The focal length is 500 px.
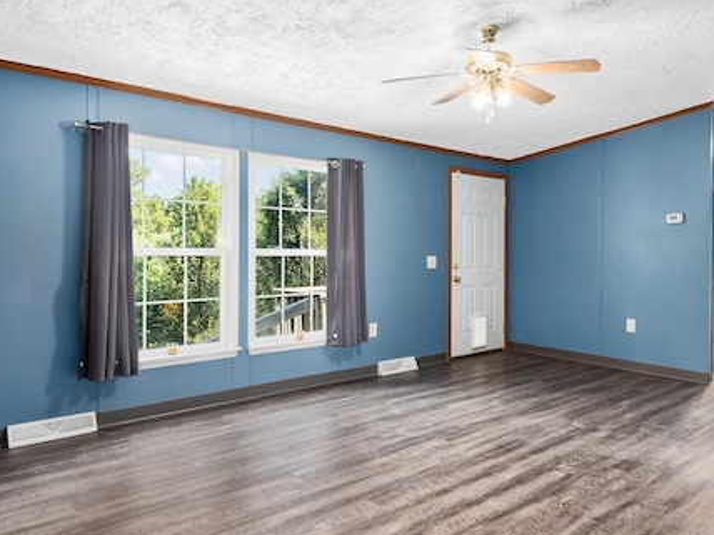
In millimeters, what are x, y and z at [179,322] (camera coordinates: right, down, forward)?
(-1429, 452, 4394)

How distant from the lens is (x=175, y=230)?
14.3 ft

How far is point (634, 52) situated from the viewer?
10.8ft

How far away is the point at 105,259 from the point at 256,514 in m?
2.20

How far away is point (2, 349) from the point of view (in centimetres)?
367

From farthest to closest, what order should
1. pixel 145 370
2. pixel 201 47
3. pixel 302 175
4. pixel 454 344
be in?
pixel 454 344 → pixel 302 175 → pixel 145 370 → pixel 201 47

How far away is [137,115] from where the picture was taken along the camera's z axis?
413 cm

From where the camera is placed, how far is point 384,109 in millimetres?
4528

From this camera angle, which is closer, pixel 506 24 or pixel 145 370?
pixel 506 24

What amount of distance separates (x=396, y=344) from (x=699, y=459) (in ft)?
10.5

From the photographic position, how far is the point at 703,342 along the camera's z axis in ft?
14.9

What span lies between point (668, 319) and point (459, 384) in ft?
7.43

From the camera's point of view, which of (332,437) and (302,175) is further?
(302,175)

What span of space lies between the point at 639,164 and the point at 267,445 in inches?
181

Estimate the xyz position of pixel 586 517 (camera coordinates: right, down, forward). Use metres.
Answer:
(1.09, 1.18, 2.27)

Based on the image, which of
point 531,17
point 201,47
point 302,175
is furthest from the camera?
point 302,175

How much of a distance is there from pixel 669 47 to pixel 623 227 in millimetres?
2453

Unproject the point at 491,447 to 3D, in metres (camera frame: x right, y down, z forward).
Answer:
(0.88, 1.17, 3.20)

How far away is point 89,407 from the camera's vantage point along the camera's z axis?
3.93 m

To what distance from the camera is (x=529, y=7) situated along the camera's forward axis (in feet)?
8.91

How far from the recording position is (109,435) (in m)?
3.77

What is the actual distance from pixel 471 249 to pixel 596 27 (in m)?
3.53
